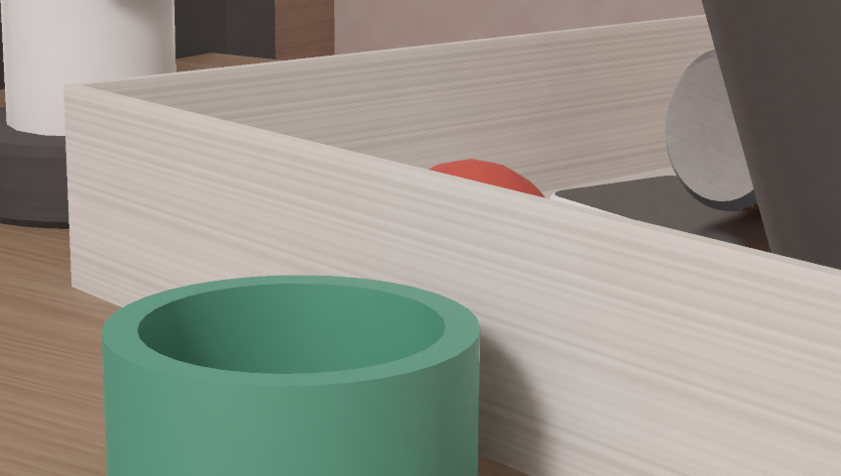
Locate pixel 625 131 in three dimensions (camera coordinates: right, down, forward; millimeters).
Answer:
(97, -50, 814)

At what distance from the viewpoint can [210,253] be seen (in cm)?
56.1

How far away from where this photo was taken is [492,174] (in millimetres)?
539

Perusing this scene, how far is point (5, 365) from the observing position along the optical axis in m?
0.546

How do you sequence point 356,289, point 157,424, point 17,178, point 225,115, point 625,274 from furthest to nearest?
1. point 17,178
2. point 225,115
3. point 356,289
4. point 625,274
5. point 157,424

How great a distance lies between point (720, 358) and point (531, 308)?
63mm

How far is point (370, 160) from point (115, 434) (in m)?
0.121

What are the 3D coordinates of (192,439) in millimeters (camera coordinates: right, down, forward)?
(-51, 46, 390)

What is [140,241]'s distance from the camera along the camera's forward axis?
1.947ft

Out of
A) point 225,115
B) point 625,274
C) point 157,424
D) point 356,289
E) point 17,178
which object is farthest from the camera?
point 17,178

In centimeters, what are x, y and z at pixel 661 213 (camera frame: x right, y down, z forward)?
(9.9, -1.0, 70.9)

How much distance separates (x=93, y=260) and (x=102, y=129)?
1.97 inches

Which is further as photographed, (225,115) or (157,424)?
(225,115)

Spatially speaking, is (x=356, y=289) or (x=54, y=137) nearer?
(x=356, y=289)

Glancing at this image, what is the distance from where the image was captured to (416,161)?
2.395 feet

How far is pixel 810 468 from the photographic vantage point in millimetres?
389

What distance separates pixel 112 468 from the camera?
0.417m

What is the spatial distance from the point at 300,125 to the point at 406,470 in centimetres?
30.7

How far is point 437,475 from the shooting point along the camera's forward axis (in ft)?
1.332

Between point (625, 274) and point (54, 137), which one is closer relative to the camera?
point (625, 274)

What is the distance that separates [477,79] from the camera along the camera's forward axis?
74.5 cm

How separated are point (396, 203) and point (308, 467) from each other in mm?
117
